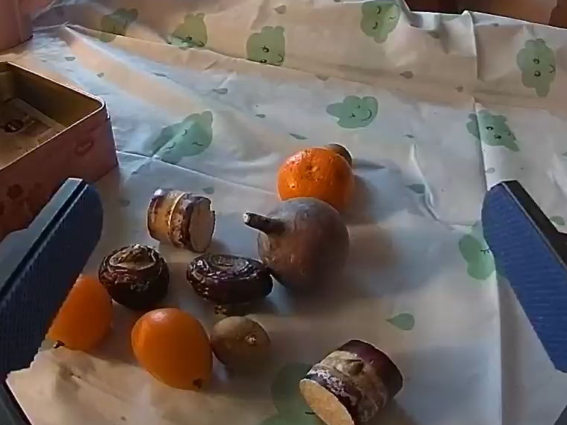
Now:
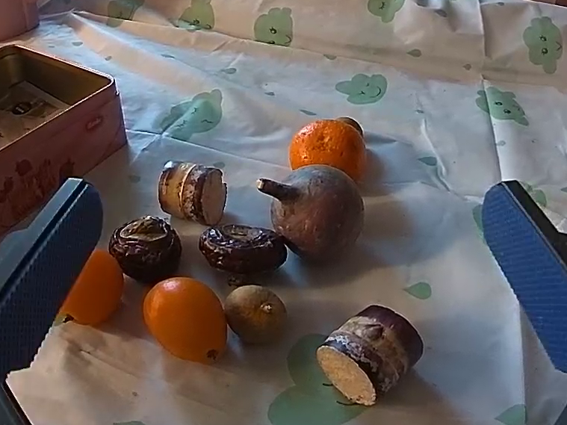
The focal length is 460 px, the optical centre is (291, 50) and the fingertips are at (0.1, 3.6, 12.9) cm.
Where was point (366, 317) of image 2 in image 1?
[347, 351]
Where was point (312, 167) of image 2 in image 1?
[299, 200]
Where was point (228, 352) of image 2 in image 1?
[213, 379]
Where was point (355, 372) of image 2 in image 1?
[335, 404]
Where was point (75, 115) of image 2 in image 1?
[66, 138]
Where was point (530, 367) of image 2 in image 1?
[509, 400]
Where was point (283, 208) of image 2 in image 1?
[269, 240]
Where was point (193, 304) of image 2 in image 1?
[180, 334]
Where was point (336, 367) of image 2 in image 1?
[317, 398]
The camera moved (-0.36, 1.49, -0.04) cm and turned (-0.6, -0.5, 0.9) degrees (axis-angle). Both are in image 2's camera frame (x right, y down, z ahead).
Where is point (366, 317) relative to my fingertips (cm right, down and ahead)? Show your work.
Match in image 1: (347, 351)
Lens distortion: too large to triangulate
Depth by eye ≈ 15.6 cm
Right of the camera ≈ 2.9 cm
Down from the camera ≈ 10.4 cm
From the fingertips = (right, down, depth) - fingertips = (2.9, 10.4, 15.6) - (0.1, 3.6, 12.9) = (2.8, 6.8, 2.7) cm
If I closed now, would that point be between the fingertips? no
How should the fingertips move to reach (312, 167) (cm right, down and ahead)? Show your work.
Match in image 1: (299, 200)
Lens distortion: too large to triangulate
Depth by eye ≈ 22.5 cm
Right of the camera ≈ 1.1 cm
Down from the camera ≈ 5.9 cm
From the fingertips = (right, down, depth) - fingertips = (1.1, 5.9, 22.5) - (0.1, 3.6, 12.9) = (1.0, 2.3, 9.6) cm
If I closed now, would that point be between the fingertips? no
